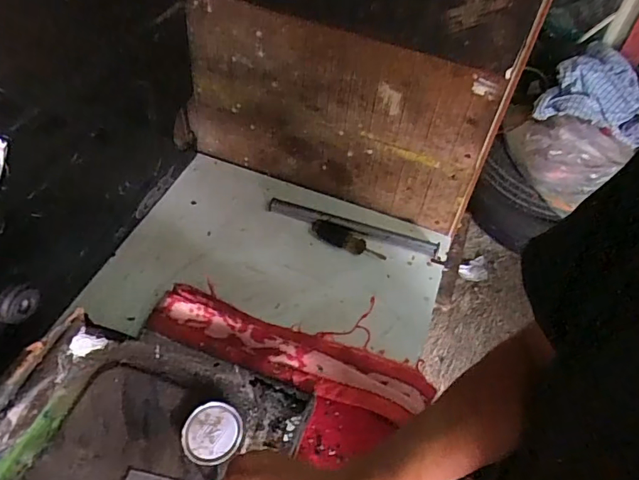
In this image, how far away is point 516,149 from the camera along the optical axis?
55.39 inches

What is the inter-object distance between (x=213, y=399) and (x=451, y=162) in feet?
1.714

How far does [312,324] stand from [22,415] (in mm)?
410

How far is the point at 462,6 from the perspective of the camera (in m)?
0.613

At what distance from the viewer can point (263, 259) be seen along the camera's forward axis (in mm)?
875

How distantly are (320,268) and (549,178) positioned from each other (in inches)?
34.33

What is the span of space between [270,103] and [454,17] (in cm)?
36.0

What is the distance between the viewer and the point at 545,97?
4.449ft

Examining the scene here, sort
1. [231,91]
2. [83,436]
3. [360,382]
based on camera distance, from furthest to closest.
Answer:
[231,91]
[360,382]
[83,436]

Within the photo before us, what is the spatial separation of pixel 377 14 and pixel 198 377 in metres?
0.557

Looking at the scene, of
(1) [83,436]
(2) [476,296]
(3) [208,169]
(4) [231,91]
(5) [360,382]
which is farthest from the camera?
(2) [476,296]

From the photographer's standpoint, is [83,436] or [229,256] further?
[229,256]

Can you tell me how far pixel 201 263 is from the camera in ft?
2.804

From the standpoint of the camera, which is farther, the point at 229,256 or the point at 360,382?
the point at 229,256

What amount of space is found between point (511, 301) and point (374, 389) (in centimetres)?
104.8

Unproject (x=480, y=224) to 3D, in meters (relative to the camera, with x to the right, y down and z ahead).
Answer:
(0.610, -0.058, 1.790)

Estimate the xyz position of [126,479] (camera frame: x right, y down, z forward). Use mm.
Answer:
(-227, 281, 584)

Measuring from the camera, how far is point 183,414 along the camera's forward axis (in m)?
0.635

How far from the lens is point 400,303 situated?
0.839m

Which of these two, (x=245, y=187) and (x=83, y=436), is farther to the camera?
(x=245, y=187)

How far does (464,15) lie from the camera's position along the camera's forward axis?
61.7cm

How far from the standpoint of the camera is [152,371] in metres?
0.666

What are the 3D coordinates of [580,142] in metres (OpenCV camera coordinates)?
(0.742, -0.275, 1.323)
